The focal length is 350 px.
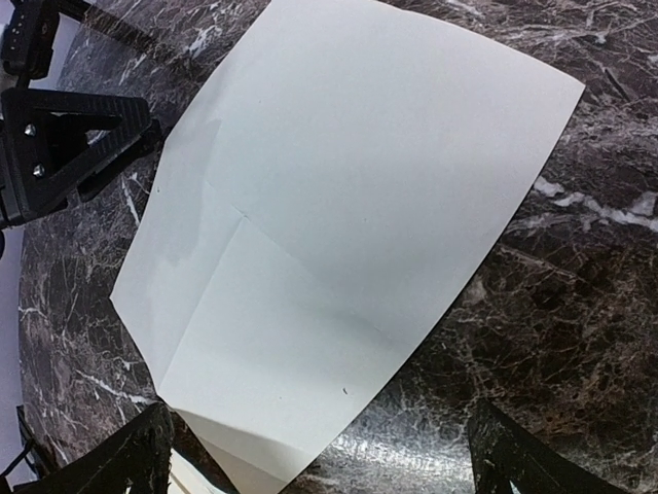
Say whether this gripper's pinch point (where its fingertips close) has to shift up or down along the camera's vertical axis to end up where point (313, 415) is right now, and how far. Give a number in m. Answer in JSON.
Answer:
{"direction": "down", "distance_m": 0.023}

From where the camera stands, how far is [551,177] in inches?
4.28

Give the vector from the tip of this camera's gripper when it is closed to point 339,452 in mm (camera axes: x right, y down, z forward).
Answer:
(9, 38, 44)

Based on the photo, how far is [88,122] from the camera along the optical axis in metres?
0.155

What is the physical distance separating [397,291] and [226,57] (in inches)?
7.05

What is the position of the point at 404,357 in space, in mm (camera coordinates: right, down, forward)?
(33, 43, 130)

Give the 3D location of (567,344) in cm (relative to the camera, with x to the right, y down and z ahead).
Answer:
(8.8, 3.4, 10.1)

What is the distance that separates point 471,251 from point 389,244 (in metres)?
0.033

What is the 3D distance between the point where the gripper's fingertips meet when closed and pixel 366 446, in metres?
0.054

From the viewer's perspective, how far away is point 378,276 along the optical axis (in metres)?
0.138

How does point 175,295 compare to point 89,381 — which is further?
point 89,381

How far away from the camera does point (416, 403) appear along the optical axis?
0.125 meters

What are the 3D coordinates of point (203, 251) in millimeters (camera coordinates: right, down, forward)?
(-64, 2, 188)

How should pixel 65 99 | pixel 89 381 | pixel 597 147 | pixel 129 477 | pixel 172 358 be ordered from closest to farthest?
pixel 129 477, pixel 597 147, pixel 65 99, pixel 172 358, pixel 89 381

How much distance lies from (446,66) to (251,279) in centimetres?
13.4

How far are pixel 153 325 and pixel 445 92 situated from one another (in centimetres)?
21.0

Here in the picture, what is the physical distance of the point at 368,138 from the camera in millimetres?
146

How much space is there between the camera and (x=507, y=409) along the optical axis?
4.25 inches

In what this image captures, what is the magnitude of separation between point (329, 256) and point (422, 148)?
0.059m

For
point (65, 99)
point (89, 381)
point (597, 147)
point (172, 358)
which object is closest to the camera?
point (597, 147)

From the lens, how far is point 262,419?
15.8cm

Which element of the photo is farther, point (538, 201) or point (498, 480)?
point (538, 201)

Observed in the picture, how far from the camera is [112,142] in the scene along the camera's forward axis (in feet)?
0.495

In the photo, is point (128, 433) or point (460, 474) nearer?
point (128, 433)

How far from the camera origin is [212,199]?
0.620 feet

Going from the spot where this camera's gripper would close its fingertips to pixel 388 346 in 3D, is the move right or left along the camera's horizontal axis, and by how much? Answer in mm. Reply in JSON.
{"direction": "right", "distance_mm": 27}

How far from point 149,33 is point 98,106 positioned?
18.5 cm
